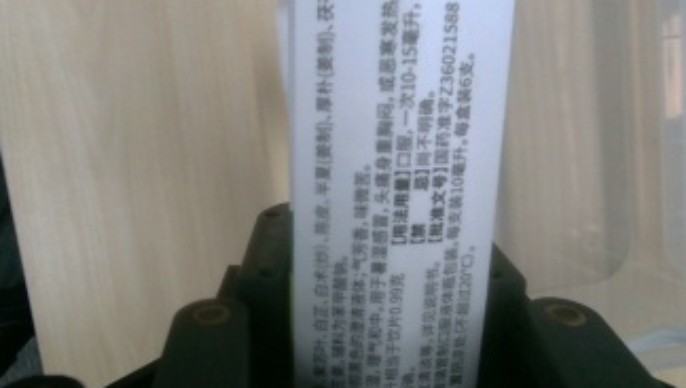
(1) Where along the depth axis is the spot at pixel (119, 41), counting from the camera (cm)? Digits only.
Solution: 27.0
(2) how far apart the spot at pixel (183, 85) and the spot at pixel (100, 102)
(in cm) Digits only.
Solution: 5.1
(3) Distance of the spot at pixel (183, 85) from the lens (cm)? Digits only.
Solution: 27.8
